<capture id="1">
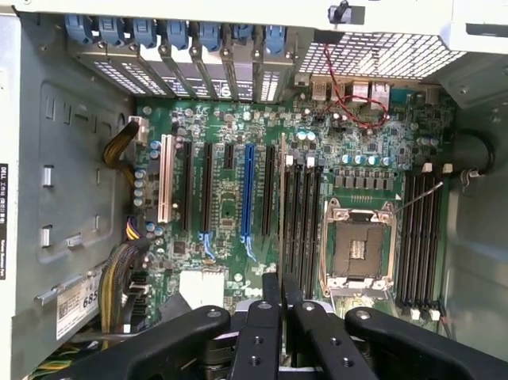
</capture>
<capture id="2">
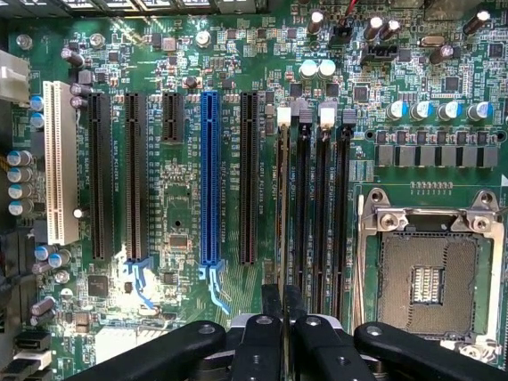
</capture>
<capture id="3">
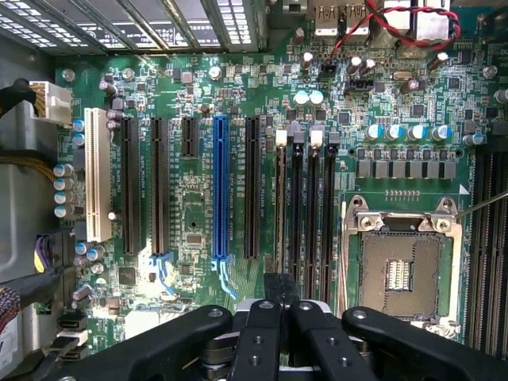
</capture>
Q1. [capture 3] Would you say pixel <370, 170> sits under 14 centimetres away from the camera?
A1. no

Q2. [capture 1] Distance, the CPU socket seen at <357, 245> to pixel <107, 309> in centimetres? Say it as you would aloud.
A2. twenty-three centimetres

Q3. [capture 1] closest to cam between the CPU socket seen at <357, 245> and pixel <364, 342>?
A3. pixel <364, 342>

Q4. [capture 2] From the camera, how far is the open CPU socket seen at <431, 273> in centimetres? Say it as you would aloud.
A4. eighteen centimetres

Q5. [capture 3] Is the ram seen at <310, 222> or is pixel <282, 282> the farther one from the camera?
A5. the ram seen at <310, 222>

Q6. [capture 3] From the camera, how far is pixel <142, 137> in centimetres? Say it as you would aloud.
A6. twenty-one centimetres

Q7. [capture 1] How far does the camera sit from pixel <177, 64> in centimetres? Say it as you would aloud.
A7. twenty-two centimetres

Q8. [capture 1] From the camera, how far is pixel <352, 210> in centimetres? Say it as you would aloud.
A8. thirty-two centimetres

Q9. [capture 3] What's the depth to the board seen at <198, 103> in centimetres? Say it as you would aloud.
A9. twenty centimetres

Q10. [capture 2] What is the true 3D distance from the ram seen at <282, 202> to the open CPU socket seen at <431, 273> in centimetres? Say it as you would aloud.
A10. nine centimetres

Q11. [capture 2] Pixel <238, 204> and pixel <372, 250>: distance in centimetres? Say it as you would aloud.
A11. seven centimetres

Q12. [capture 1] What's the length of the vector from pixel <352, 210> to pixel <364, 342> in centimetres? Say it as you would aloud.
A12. twenty-three centimetres

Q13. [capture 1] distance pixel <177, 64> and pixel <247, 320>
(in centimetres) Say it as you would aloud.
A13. eighteen centimetres

